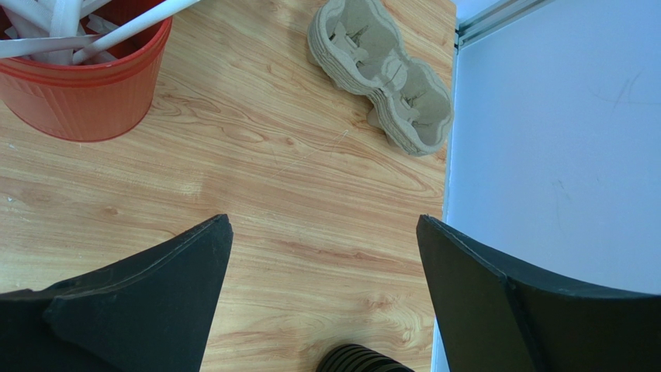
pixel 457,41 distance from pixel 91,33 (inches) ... 21.9
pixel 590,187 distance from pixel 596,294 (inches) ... 17.3
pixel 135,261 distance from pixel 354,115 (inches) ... 14.3
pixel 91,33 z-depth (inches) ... 10.7
